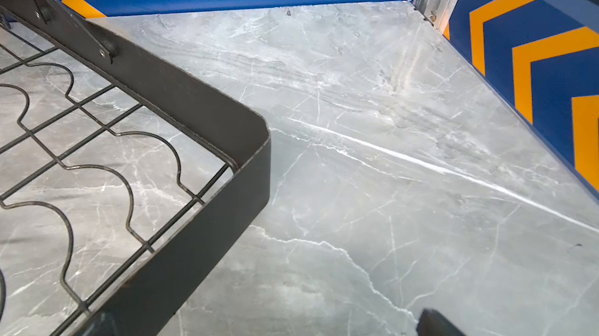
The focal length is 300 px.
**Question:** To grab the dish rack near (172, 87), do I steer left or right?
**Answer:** Horizontally, the dish rack near (172, 87) is offset from the gripper to the left.

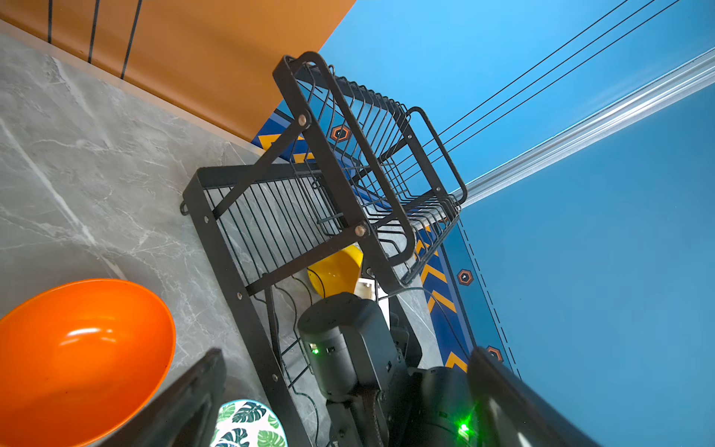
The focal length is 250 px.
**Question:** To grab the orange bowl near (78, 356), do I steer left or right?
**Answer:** Horizontally, the orange bowl near (78, 356) is offset from the gripper to the left.

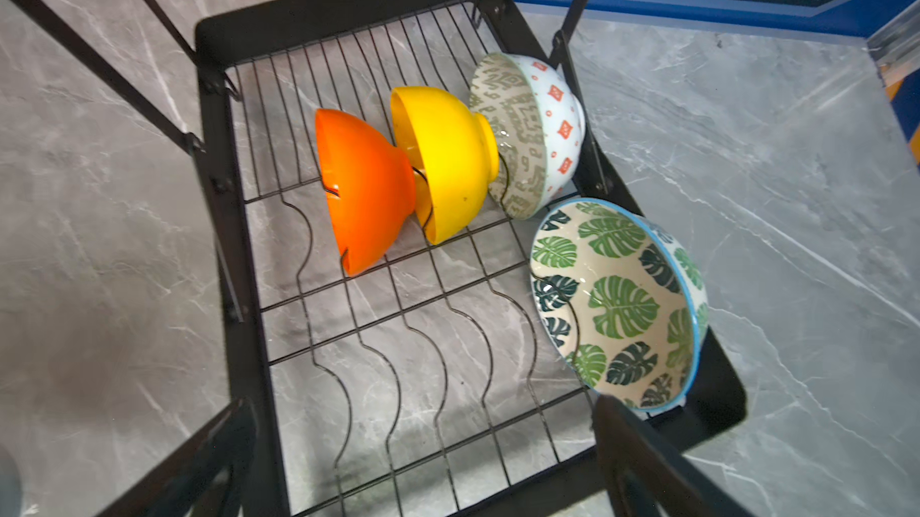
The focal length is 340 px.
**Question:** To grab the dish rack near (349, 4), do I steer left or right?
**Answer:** Horizontally, the dish rack near (349, 4) is offset from the gripper to the left.

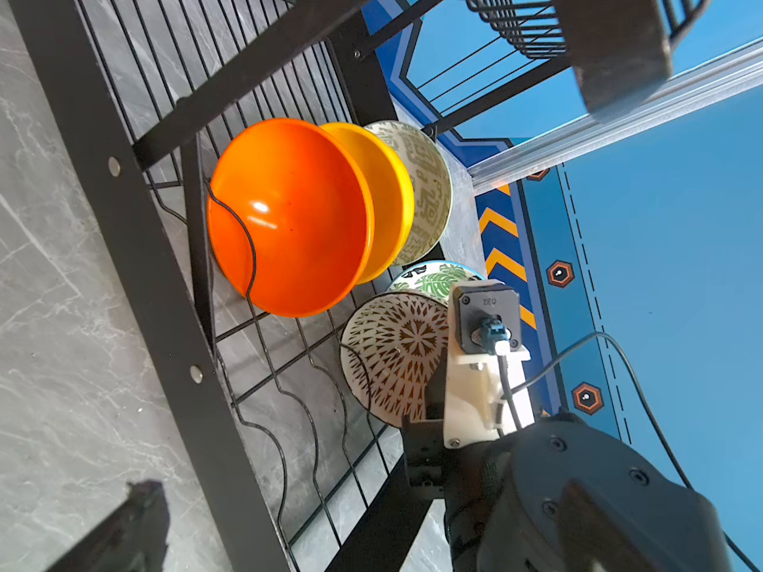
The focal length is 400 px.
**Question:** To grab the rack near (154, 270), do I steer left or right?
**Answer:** Horizontally, the rack near (154, 270) is offset from the gripper to the left.

